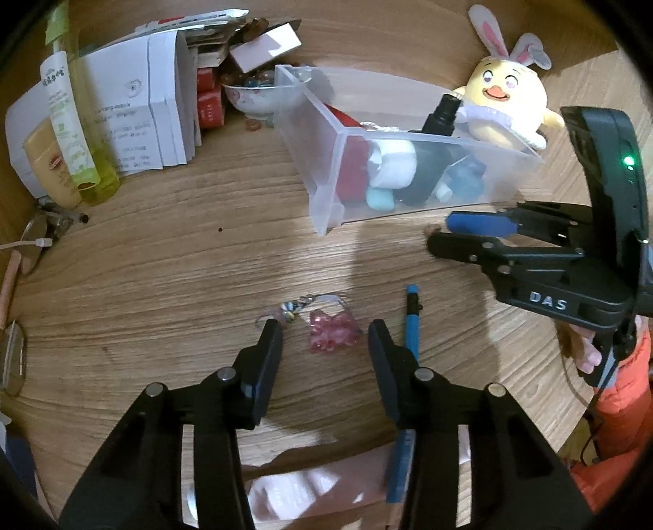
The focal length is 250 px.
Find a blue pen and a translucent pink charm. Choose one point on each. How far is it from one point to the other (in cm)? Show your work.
Blue pen: at (400, 462), depth ≈ 8.1 cm
Translucent pink charm: at (338, 330), depth ≈ 13.4 cm
Gap in the image plane ≈ 5.7 cm
Depth gap = 13.4 - 8.1 = 5.3 cm
Distance = sqrt(gap in the image plane^2 + depth gap^2) = sqrt(5.7^2 + 5.3^2) = 7.8 cm
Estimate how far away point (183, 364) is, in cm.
11.0
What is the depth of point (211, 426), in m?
0.051
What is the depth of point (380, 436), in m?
0.103
